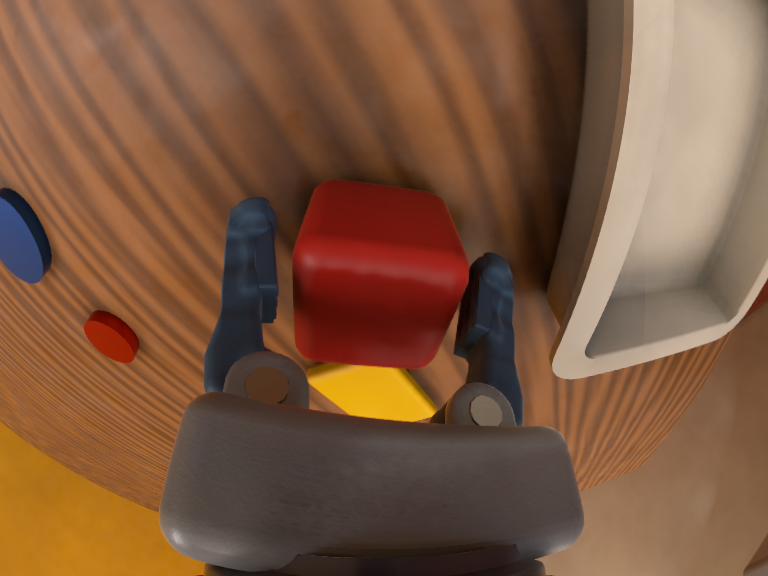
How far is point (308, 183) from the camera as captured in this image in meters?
0.12

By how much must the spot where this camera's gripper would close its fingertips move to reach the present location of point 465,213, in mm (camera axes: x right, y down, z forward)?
(37, -16, 11)

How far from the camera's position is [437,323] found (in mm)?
100

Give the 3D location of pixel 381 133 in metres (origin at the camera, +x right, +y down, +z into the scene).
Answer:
(-0.001, -0.055, 0.111)

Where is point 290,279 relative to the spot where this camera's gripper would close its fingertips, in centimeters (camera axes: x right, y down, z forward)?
(-4.1, 1.1, 3.1)

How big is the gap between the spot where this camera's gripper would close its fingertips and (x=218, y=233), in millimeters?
72

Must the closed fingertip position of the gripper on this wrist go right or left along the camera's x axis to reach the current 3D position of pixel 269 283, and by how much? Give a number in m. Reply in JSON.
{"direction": "left", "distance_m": 0.027}

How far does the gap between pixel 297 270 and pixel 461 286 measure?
1.80 inches

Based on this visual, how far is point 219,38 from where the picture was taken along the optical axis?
0.08 meters

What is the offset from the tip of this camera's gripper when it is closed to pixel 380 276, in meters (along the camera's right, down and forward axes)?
(0.002, 0.012, -0.034)

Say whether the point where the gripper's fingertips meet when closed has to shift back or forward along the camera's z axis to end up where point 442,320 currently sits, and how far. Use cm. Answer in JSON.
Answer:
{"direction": "back", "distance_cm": 2.2}

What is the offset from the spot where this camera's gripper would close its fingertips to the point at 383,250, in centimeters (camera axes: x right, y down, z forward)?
(0.3, 0.5, -3.5)

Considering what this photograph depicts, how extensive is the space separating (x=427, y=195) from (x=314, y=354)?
69mm

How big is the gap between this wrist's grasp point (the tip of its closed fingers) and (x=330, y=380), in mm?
101

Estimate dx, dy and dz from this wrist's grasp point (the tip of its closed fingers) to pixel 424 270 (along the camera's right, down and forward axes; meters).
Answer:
(0.014, 0.011, -0.034)

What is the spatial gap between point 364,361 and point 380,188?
61mm

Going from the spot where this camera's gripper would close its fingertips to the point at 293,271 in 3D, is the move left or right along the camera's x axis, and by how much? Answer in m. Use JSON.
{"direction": "left", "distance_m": 0.022}

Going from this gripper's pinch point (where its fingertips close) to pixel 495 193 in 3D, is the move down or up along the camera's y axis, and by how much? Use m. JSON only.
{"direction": "up", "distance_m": 0.023}

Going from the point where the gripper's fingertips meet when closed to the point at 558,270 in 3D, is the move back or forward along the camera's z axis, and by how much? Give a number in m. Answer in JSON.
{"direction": "forward", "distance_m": 0.020}

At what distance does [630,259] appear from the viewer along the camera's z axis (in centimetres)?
14.6
